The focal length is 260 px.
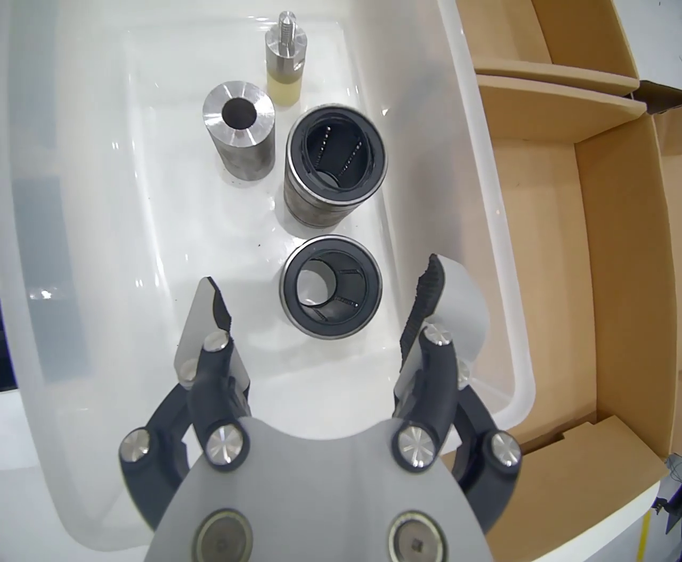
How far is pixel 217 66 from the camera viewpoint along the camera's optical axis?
0.183 meters

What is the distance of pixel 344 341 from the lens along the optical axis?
0.201 m

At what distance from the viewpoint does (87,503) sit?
15.9 cm

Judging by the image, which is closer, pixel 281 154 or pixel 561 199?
pixel 281 154

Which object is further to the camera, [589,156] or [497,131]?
[589,156]

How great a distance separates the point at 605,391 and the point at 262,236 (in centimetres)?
37.5

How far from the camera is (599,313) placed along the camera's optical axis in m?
0.244

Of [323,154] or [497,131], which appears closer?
[323,154]

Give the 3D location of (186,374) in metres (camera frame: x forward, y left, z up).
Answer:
(0.078, 0.046, -0.033)

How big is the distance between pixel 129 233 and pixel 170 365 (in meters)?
0.096

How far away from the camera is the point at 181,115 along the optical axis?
178mm

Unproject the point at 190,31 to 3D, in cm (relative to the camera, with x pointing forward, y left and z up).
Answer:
(17.8, 11.0, 18.0)

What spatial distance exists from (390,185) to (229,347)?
0.526 ft

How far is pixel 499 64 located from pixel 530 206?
5.25 inches

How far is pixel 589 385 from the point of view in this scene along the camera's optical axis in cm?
24.7

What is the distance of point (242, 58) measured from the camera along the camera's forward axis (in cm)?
18.6

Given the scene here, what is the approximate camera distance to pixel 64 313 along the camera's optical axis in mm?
161
